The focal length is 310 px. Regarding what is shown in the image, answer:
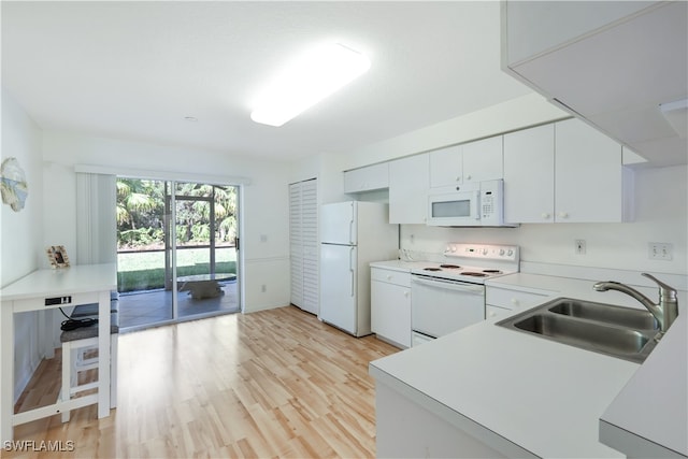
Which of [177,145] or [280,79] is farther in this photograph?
[177,145]

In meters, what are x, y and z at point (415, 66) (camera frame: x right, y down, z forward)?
(0.46, -1.04, 1.99)

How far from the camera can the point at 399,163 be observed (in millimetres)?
3570

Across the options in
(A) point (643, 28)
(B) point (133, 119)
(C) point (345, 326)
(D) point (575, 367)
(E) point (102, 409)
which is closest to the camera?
(A) point (643, 28)

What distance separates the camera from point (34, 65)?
77.6 inches

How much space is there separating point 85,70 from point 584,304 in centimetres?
334

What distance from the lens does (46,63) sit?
1.96m

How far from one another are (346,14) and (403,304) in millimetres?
2535

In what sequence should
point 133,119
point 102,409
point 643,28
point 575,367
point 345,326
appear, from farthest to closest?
point 345,326
point 133,119
point 102,409
point 575,367
point 643,28

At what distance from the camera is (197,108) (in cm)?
269

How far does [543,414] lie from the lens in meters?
0.71

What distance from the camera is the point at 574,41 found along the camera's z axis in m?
0.60

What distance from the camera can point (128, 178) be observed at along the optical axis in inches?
154

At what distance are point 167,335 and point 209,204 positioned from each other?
71.6 inches

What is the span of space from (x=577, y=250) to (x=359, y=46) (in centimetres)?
227

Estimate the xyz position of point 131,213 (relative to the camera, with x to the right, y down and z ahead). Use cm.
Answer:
(-270, -20, 395)

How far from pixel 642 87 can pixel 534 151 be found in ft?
6.22

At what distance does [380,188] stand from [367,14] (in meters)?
2.47

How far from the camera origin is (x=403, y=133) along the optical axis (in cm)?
347

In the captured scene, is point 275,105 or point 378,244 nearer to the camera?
point 275,105

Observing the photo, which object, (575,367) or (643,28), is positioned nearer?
(643,28)

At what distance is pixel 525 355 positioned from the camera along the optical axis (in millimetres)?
1024

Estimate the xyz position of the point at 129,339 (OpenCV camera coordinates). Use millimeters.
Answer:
(-2492, 1274, 3609)
